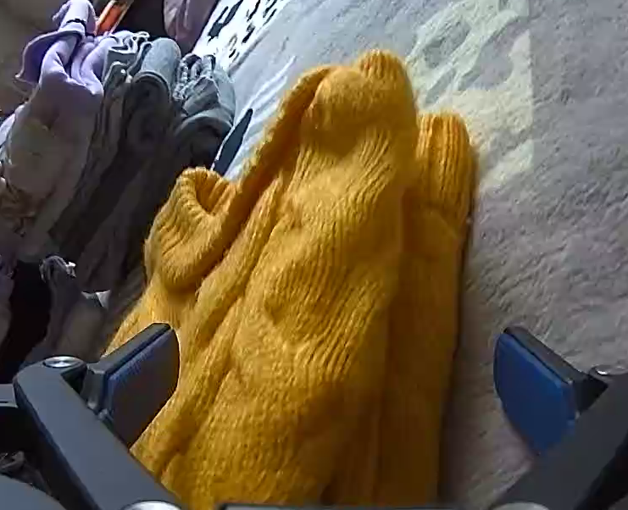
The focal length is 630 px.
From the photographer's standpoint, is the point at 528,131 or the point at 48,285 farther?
the point at 48,285

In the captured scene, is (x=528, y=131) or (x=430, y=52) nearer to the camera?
(x=528, y=131)

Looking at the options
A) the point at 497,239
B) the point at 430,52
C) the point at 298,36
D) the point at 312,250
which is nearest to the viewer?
the point at 312,250

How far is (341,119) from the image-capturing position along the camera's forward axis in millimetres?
174

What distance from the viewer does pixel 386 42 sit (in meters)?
0.325

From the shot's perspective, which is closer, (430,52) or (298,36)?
(430,52)

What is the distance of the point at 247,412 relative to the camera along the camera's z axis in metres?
0.132

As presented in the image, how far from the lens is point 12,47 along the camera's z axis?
2.145 metres

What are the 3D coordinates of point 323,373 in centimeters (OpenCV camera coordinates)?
(0.2, 2.5, 13.3)

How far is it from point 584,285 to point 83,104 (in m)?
0.455

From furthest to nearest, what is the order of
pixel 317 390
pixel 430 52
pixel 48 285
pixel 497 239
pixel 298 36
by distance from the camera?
pixel 48 285
pixel 298 36
pixel 430 52
pixel 497 239
pixel 317 390

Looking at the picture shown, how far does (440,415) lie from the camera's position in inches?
6.38

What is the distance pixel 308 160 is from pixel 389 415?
2.98 inches

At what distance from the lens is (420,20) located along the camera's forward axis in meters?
0.303

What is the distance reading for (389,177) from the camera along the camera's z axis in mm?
166

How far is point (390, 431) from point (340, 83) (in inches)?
3.80

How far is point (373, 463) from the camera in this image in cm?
14.1

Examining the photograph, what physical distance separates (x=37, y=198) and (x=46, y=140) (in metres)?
0.064

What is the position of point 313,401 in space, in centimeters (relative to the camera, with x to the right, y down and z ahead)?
(0.0, 3.1, 13.0)

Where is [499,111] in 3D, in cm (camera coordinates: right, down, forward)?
(6.5, -5.0, 21.1)

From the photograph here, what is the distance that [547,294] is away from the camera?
6.10 inches

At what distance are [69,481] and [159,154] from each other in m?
0.524

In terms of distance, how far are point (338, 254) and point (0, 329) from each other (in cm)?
57.1
